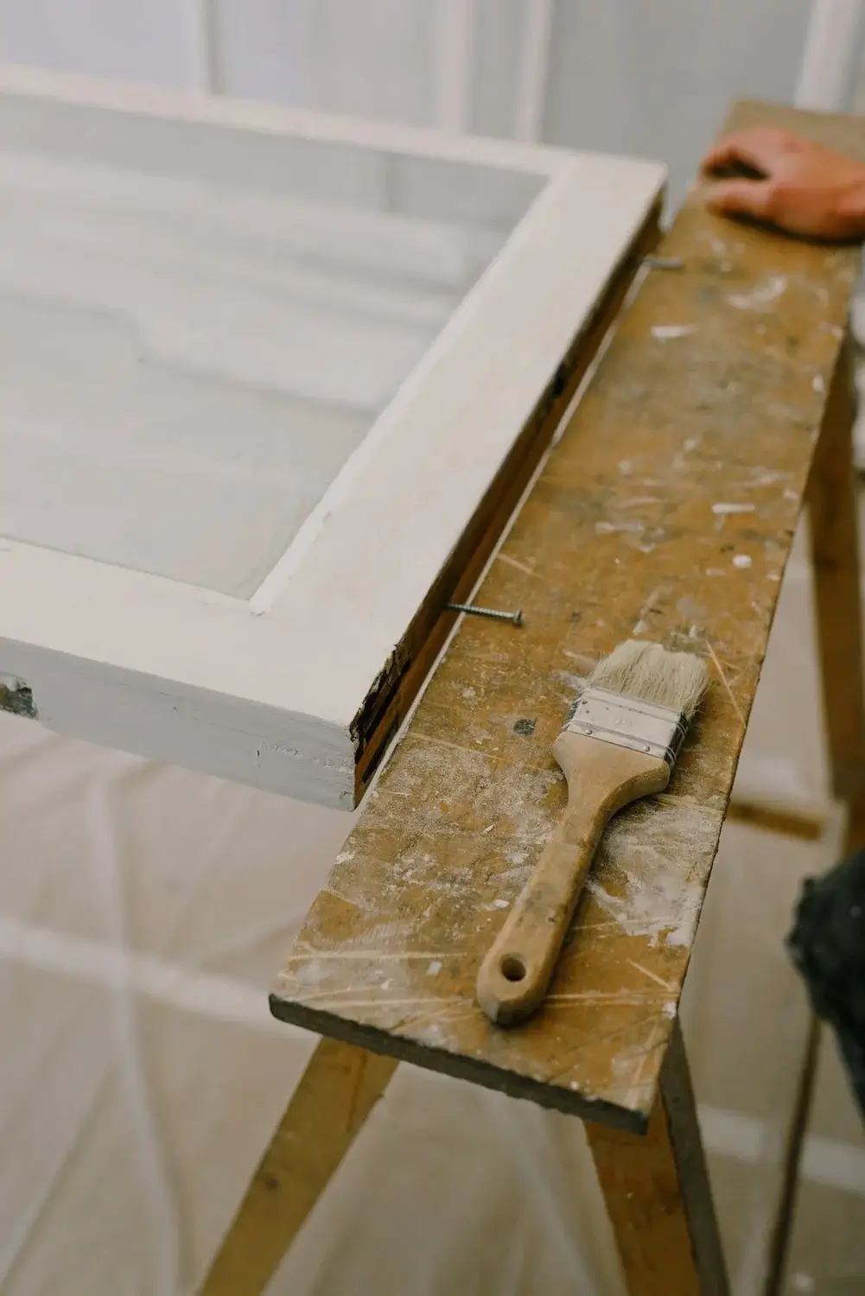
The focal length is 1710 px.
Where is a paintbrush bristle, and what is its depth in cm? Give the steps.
Pixel: (652, 676)
Edge pixels: (597, 665), (704, 686)
Apparent size = √((704 - 597)² + (686 - 665)²) = 109 px
Actual size ≈ 5.5 cm
Depth = focal length · actual size / apparent size = 1710 · 5.5 / 109 = 86.3 cm
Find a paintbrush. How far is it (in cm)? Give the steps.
Pixel: (598, 787)
Edge pixels: (492, 1020), (665, 650)
Apparent size = √((665 - 492)² + (1020 - 650)²) = 408 px
Actual size ≈ 19.3 cm
Depth = focal length · actual size / apparent size = 1710 · 19.3 / 408 = 80.9 cm
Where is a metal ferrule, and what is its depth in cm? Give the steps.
Pixel: (629, 723)
Edge pixels: (574, 708), (683, 739)
Apparent size = √((683 - 574)² + (739 - 708)²) = 113 px
Actual size ≈ 5.5 cm
Depth = focal length · actual size / apparent size = 1710 · 5.5 / 113 = 83.2 cm
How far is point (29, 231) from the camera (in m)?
1.206
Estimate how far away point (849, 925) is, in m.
1.081
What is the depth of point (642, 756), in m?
0.811
